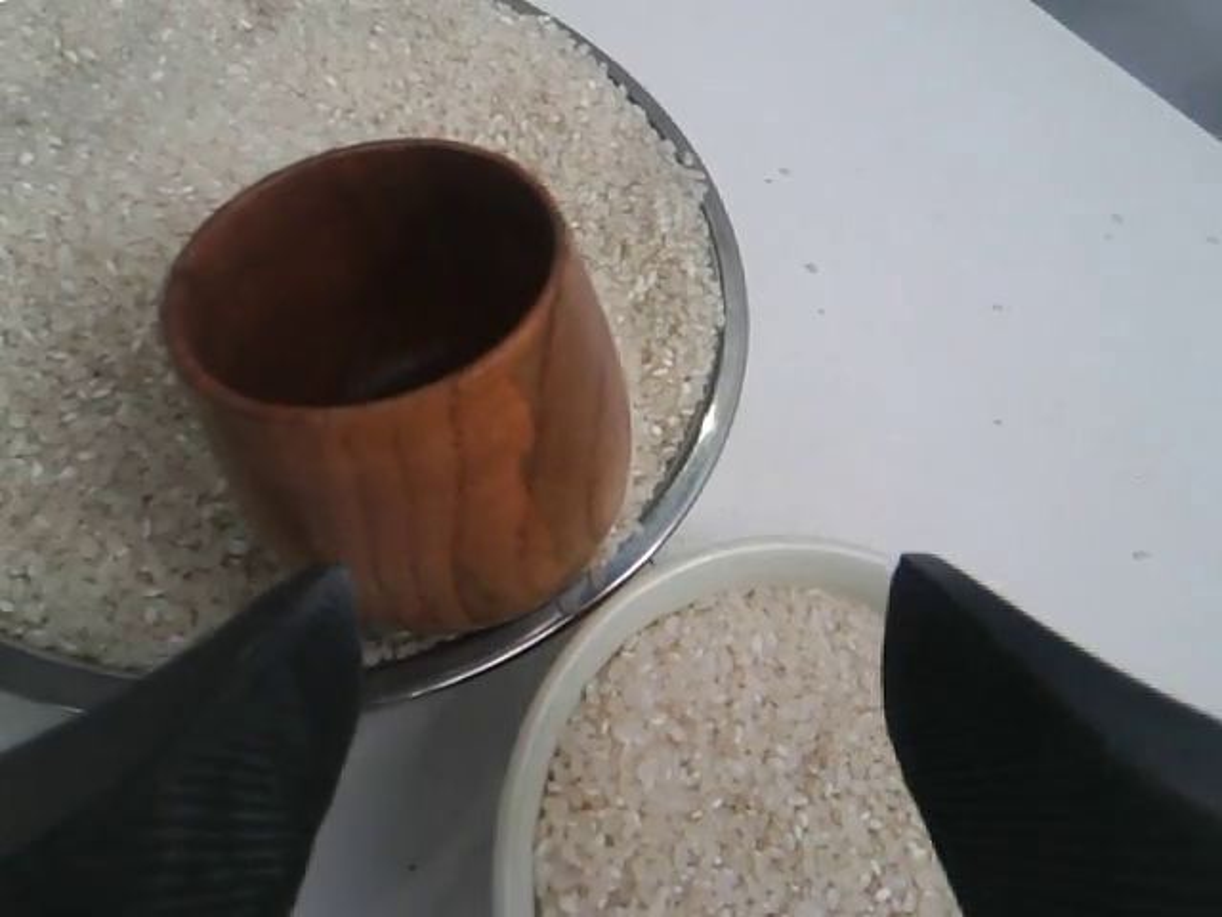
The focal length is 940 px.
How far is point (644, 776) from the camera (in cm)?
17.8
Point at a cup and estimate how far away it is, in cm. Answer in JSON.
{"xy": [422, 404], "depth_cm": 13.3}
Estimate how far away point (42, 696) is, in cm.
17.5
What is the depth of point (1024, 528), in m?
0.28
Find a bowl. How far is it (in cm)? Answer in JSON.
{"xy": [631, 612], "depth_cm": 18.9}
